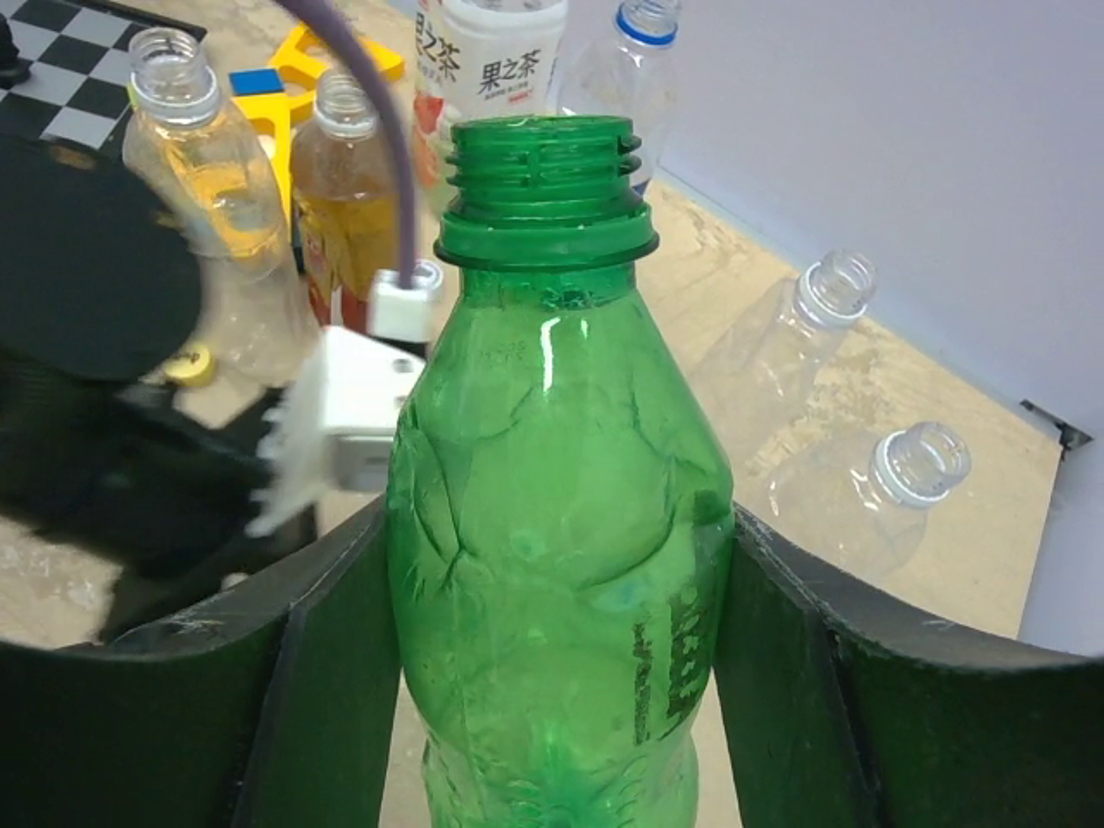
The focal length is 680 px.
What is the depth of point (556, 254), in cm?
8.8
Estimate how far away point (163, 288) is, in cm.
15.4
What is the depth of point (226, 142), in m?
0.29
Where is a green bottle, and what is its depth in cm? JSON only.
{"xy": [556, 571], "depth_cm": 9.6}
